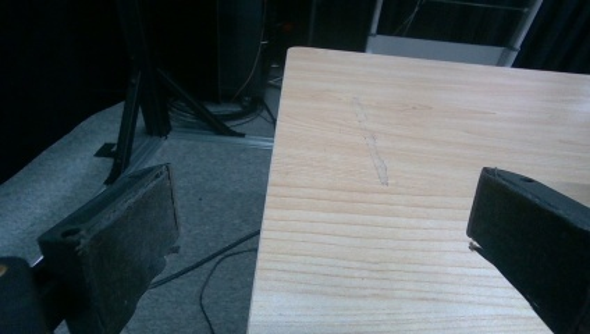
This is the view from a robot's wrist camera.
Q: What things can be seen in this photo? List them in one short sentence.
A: In view are two dark gripper jaws, a light wood-grain tabletop, dark cables on the floor, a black metal stand and a pale metal frame in the background.
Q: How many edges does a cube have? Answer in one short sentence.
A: A cube has twelve edges.
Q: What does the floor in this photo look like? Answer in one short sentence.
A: The floor is grey and looks carpeted.
Q: Which one is more distant from the lens: the point at (253, 102) or the point at (301, 84)?
A: the point at (253, 102)
Q: Measure the point at (301, 84) to the point at (411, 174), straight line. I need it in meters.
A: 0.19 meters
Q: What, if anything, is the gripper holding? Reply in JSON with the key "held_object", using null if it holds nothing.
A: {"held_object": null}
Q: closer one? the bare bench at (418, 173) / the point at (548, 27)
A: the bare bench at (418, 173)
